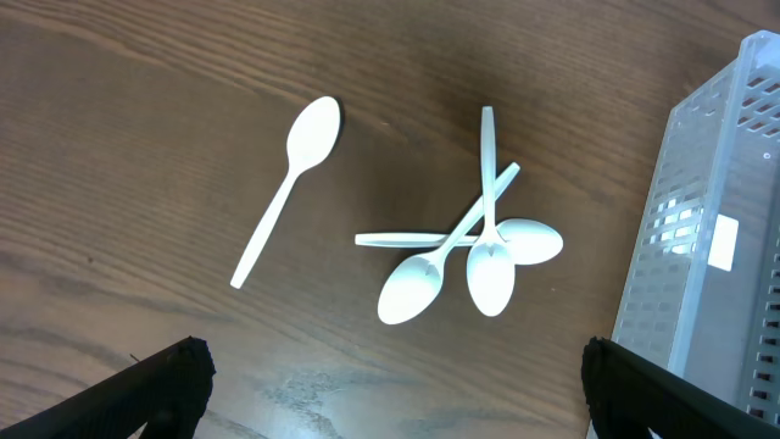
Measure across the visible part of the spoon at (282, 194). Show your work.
Actual size ≈ 17.1 cm
Edges: (236, 288), (331, 97)
Size in pixels = √((331 - 236)² + (288 - 97)²) = 213 px
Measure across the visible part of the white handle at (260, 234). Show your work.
Actual size ≈ 10.2 cm
Edges: (235, 286), (292, 172)
Size in pixels = √((292 - 235)² + (286 - 172)²) = 127 px
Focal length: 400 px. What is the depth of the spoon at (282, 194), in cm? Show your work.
Depth = focal length · actual size / size in pixels = 400 · 17.1 / 213 = 32.1 cm
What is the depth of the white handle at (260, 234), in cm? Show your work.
Depth = focal length · actual size / size in pixels = 400 · 10.2 / 127 = 32.1 cm
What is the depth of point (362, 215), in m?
0.323
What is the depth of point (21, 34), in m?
0.344
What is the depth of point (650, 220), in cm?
31.8
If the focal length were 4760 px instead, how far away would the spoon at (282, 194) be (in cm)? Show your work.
Depth = focal length · actual size / size in pixels = 4760 · 17.1 / 213 = 382.1 cm
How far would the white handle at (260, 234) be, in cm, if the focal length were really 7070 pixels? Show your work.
Depth = focal length · actual size / size in pixels = 7070 · 10.2 / 127 = 567.8 cm
